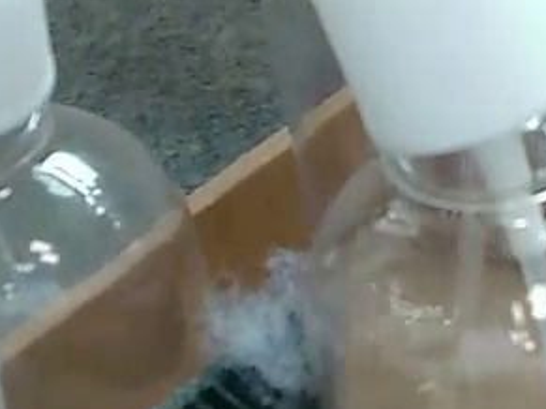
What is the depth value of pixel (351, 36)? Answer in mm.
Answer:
68 mm
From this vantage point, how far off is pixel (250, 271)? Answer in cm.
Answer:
18.8 cm
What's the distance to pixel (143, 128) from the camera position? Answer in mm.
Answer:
255 mm
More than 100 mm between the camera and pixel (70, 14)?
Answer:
Yes
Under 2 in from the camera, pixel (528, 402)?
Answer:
No
